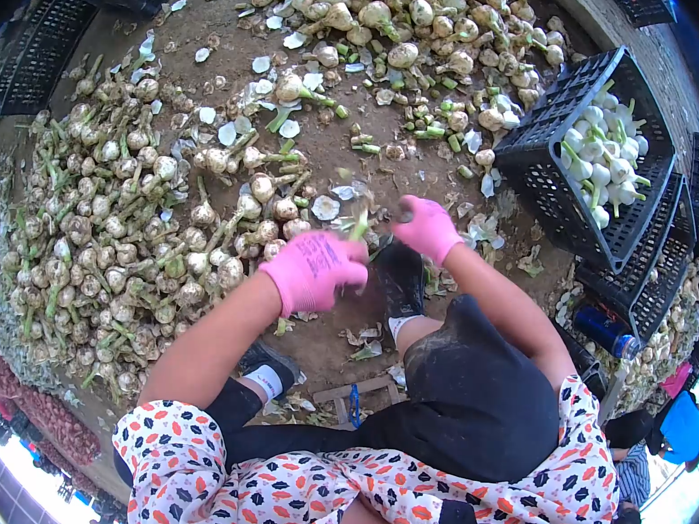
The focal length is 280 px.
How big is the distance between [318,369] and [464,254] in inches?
18.54

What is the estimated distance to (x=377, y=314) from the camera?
0.614 meters

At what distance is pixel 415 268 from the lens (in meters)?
0.536

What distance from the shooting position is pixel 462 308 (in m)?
0.291

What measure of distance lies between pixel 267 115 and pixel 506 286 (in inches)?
20.73

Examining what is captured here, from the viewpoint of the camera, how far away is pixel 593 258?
41.8 centimetres

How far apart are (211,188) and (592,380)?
39.39 inches

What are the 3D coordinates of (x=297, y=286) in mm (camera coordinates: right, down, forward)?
(-56, 26, 292)

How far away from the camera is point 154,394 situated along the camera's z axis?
0.262 metres

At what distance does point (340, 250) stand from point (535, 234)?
0.506 metres

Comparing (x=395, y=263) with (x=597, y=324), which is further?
(x=597, y=324)

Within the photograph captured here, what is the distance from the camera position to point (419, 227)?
0.397 m

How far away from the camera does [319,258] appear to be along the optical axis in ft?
0.979

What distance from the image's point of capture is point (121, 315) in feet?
1.497

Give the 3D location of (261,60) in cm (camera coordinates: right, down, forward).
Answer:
(-17.2, -40.2, 42.0)

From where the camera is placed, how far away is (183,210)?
1.745 feet

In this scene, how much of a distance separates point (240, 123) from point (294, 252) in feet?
1.142

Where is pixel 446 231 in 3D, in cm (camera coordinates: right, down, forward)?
(14.2, -4.7, 39.0)

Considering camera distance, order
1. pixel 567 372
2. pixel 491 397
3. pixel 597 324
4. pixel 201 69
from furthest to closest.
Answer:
1. pixel 597 324
2. pixel 201 69
3. pixel 567 372
4. pixel 491 397

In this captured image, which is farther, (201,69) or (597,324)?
(597,324)

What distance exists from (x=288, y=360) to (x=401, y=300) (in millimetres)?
330

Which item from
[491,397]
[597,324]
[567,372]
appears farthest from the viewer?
[597,324]

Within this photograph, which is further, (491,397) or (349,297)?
(349,297)
